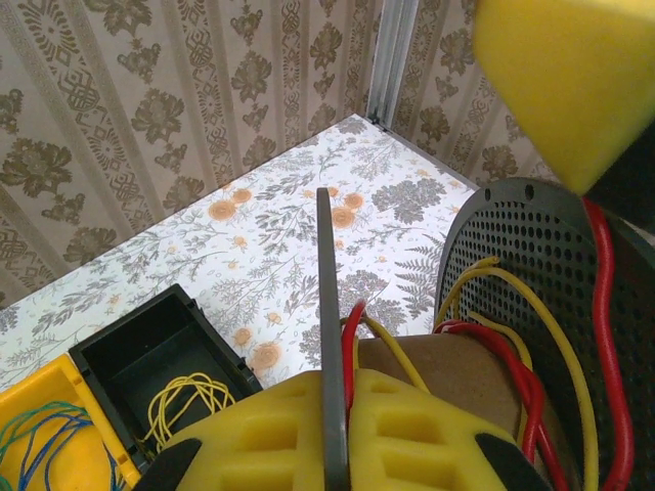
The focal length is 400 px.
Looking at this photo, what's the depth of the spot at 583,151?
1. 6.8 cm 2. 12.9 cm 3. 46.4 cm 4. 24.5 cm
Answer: 1
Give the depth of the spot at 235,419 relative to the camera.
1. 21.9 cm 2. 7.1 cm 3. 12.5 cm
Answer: 2
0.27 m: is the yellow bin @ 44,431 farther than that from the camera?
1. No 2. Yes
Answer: 2
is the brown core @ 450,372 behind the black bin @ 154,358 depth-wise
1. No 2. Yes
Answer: 1
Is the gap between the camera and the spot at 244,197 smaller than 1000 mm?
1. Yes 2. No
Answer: 1
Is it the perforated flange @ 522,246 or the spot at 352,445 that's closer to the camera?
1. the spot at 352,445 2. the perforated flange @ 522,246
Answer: 1
